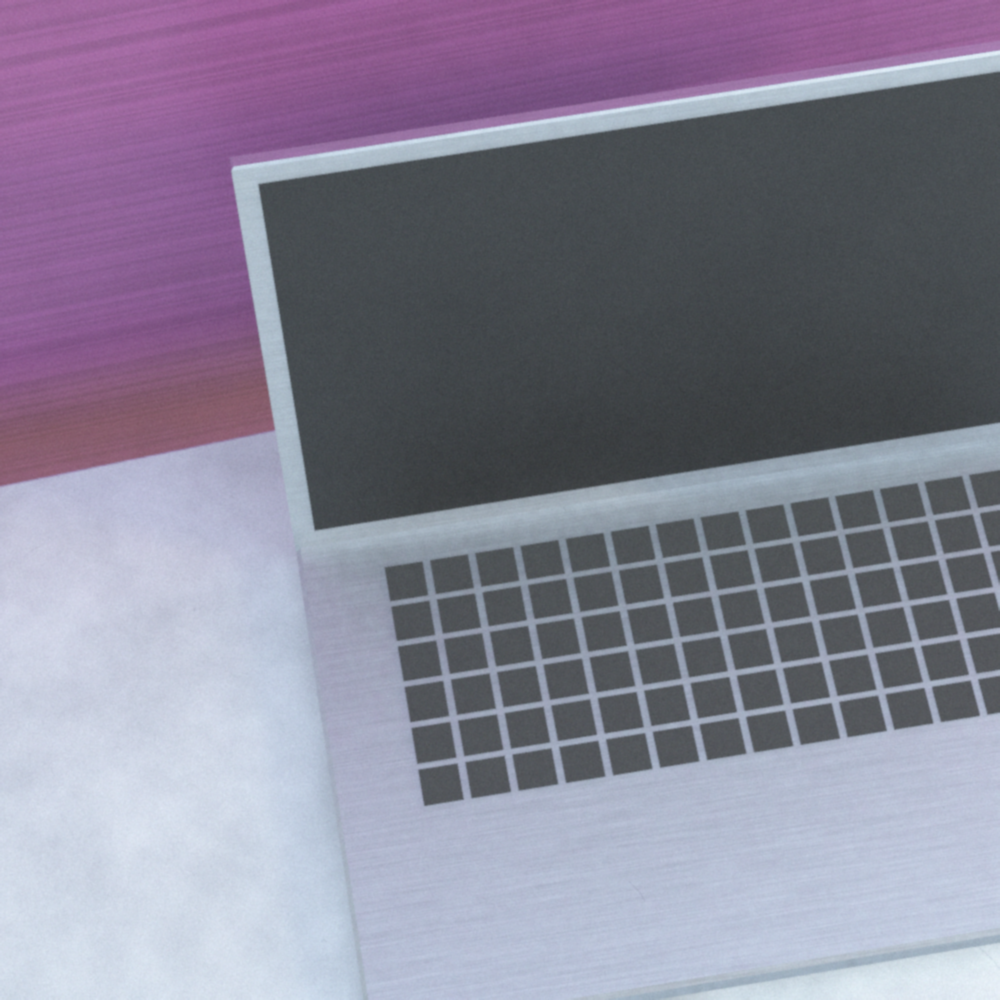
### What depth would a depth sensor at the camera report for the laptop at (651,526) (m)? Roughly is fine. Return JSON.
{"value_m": 1.4}

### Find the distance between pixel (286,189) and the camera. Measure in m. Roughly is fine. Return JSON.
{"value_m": 1.2}

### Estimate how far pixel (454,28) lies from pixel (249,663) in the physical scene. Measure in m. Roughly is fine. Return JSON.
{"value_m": 0.3}

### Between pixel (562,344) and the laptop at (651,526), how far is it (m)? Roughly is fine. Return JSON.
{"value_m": 0.1}

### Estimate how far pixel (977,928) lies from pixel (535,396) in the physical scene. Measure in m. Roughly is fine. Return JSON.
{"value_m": 0.3}

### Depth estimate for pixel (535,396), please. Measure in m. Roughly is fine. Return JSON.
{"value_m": 1.3}

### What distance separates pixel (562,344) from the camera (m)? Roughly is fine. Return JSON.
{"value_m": 1.3}

